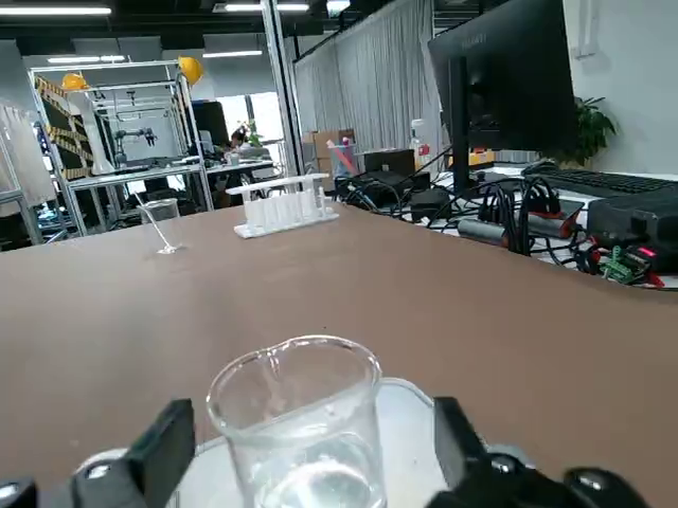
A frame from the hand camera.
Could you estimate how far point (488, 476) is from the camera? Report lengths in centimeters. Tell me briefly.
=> Roughly 9.1cm from the viewpoint.
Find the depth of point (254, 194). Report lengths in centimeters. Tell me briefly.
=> Depth: 88.8cm.
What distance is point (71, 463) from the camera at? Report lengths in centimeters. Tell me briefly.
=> 27.2cm from the camera.
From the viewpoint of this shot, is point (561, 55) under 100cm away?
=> Yes.
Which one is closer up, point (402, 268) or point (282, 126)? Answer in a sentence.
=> Point (402, 268) is closer to the camera.
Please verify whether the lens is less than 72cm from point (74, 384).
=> Yes.
